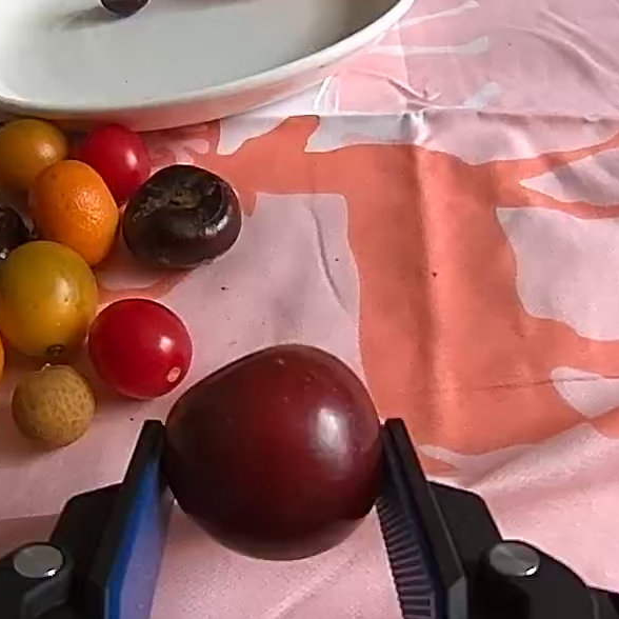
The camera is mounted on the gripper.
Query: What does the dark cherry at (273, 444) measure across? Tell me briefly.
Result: 4 centimetres
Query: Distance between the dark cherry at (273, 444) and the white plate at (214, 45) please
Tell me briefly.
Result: roughly 25 centimetres
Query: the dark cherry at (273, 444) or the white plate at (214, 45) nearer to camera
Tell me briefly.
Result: The closer one is the dark cherry.
